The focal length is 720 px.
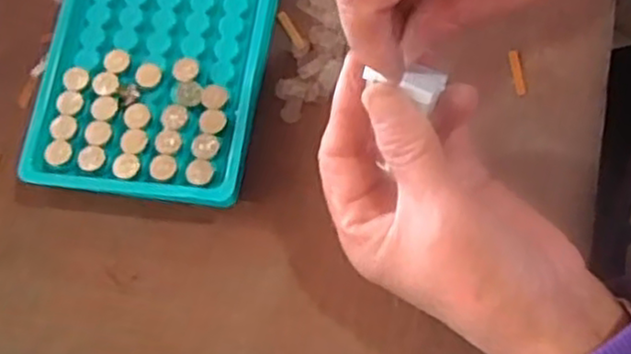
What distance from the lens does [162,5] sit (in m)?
0.351

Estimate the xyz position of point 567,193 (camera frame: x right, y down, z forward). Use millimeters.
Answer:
(112, 7, 304)

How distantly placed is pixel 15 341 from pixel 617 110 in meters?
0.445

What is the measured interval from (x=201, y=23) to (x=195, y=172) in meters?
0.074

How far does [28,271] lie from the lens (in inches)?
13.71

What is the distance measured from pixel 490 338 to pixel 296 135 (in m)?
0.136

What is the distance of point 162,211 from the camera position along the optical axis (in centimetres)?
34.0

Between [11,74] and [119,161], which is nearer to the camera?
[119,161]

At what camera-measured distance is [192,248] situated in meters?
0.334

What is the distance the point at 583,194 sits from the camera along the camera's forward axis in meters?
0.302

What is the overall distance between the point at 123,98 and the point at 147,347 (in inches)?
4.33

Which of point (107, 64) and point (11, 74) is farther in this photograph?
point (11, 74)

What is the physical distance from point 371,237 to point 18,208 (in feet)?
0.584

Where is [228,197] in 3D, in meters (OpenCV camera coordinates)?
(-0.036, 0.009, 0.320)

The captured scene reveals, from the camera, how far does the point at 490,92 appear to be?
322mm

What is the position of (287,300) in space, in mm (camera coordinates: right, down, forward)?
(-10, 54, 318)

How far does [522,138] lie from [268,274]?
0.128 m

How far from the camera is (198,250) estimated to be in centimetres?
33.3

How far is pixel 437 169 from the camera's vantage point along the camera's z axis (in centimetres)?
25.0

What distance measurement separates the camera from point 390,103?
0.251 m
